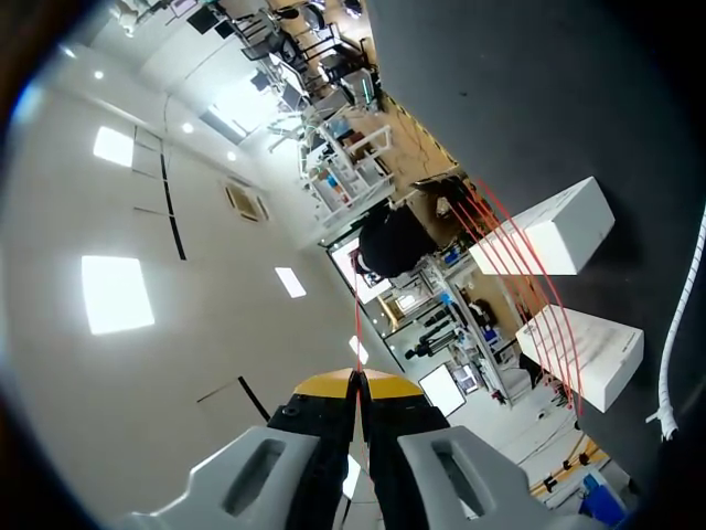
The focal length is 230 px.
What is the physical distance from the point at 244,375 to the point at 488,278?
10.408 ft

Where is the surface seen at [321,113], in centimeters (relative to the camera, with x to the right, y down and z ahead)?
(-42.9, -180.2, 220.3)

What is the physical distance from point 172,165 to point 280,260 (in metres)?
2.486

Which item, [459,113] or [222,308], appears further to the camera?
[222,308]

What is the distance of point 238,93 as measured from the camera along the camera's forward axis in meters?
3.531

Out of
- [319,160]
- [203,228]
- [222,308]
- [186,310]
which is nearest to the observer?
[186,310]

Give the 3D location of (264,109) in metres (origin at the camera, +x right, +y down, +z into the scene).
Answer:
(-2.395, -4.055, 4.490)

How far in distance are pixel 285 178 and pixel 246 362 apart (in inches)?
168.52

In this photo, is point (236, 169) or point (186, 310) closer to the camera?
point (186, 310)

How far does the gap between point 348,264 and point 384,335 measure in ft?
13.852

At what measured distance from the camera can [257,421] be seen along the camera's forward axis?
1549 mm

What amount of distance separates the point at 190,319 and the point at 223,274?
0.868 m

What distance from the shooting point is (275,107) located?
4.619 m

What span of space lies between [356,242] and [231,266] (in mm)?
1591

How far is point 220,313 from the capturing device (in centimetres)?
198.6

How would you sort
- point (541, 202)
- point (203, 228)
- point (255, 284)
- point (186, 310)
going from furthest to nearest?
1. point (255, 284)
2. point (203, 228)
3. point (186, 310)
4. point (541, 202)

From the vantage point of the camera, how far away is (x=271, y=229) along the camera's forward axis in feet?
14.293

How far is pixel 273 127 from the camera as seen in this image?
258.8cm

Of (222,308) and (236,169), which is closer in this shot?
(222,308)

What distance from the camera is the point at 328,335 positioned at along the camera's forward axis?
391.9cm

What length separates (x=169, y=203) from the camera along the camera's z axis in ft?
6.274

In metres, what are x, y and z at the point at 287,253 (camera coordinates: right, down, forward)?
(-1.404, -0.334, 4.409)

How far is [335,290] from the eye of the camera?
18.860 feet
